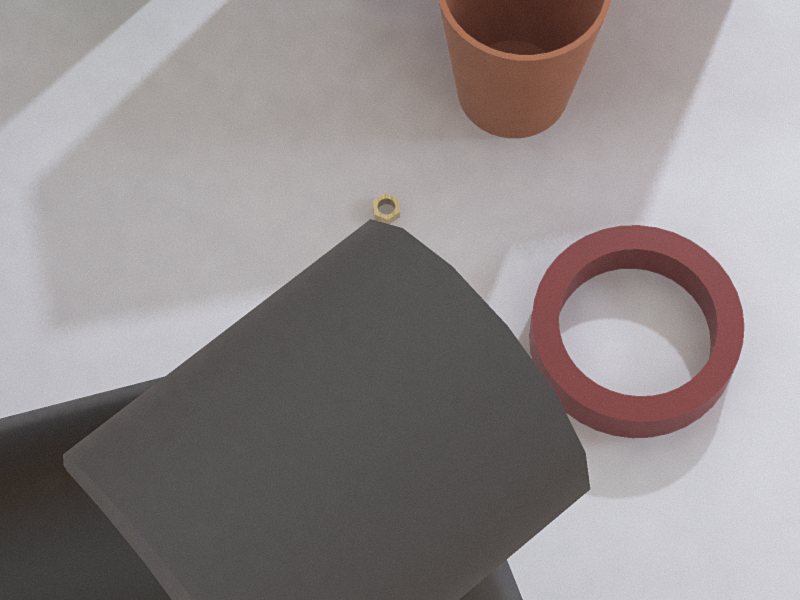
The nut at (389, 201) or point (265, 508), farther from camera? Of the nut at (389, 201) and point (265, 508), the one with the larger depth is the nut at (389, 201).
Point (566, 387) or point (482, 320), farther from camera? Of point (566, 387) and point (482, 320), the one with the larger depth is point (566, 387).
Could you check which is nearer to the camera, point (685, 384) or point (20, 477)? For point (685, 384) versus point (20, 477), closer to the camera is point (20, 477).
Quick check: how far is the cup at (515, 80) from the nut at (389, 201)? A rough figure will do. Measured point to point, the cup at (515, 80) and the nut at (389, 201) are 4 in apart.
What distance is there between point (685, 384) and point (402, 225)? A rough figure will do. Point (402, 225) lies at a distance from point (685, 384) of about 6 in.
